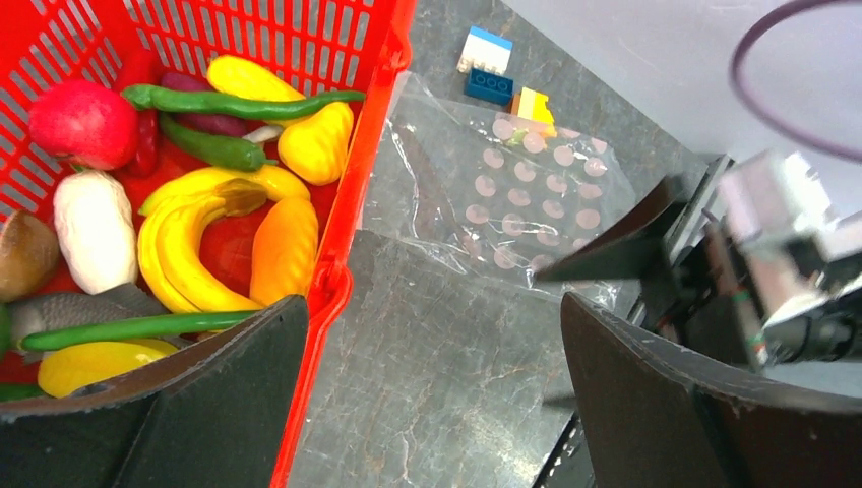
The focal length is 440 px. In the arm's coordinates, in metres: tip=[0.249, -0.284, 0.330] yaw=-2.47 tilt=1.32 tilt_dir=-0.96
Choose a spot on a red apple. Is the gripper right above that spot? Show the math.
Red apple: pixel (81, 122)
Going straight down, the gripper lands at: (362, 394)
Offset right in the picture ≈ -0.252 m
Offset up in the picture ≈ 0.199 m
Picture right, in the arm's axes = (cos(yaw), sin(yaw)) = (cos(-2.47), sin(-2.47)) = (-0.783, -0.622)
Picture up, in the arm's axes = (-sin(yaw), cos(yaw)) = (0.622, -0.783)
Move = offset right × picture right + offset up × picture up = -0.252 × (-0.783, -0.622) + 0.199 × (0.622, -0.783) = (0.321, 0.001) m
Target = tip + move = (0.249, -0.284) + (0.321, 0.001) = (0.570, -0.283) m
Length of the move = √(0.321² + 0.001²) = 0.321 m
Lined up (within 0.02 m)? 0.321 ≥ 0.02, so no
